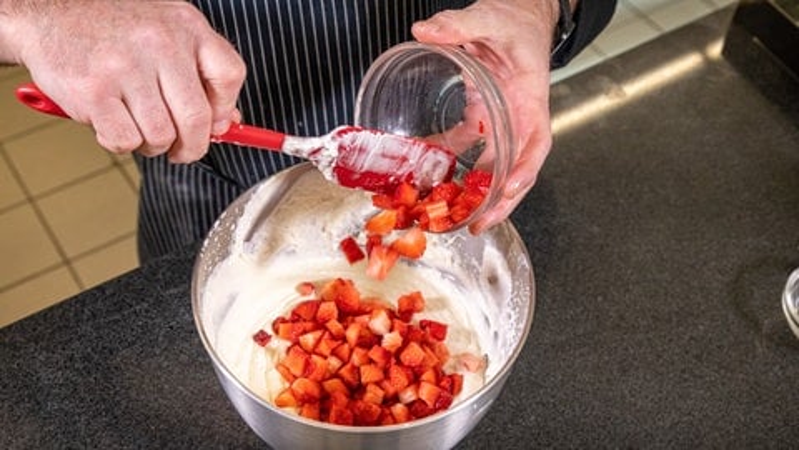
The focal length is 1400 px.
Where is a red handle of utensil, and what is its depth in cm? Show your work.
Pixel: (227, 137)
Endpoints: (17, 97), (280, 140)
Apparent span = sqrt((280 - 17)^2 + (140 - 97)^2) = 266 px
True span: about 17.7 cm
Depth = focal length * true span / apparent span = 1400 * 17.7 / 266 = 93.2 cm
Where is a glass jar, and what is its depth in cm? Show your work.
Pixel: (441, 109)
Endpoints: (377, 59), (511, 165)
Apparent span = sqrt((511 - 377)^2 + (165 - 59)^2) = 171 px
True span: about 12.5 cm
Depth = focal length * true span / apparent span = 1400 * 12.5 / 171 = 102.3 cm
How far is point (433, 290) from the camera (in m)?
1.100
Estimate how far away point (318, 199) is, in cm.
108.5
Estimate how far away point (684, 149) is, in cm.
122.8
